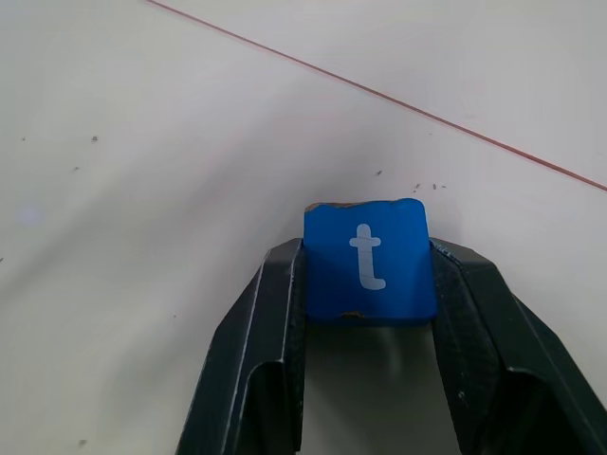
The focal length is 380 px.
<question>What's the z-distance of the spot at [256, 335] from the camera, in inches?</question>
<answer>2.5 in</answer>
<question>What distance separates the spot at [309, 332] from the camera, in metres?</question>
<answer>0.097 m</answer>
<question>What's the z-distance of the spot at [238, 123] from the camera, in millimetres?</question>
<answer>134 mm</answer>
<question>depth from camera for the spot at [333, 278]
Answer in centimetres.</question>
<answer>9.2 cm</answer>
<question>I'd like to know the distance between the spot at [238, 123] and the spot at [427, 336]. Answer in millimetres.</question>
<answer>94 mm</answer>
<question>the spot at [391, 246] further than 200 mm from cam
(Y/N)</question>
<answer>N</answer>
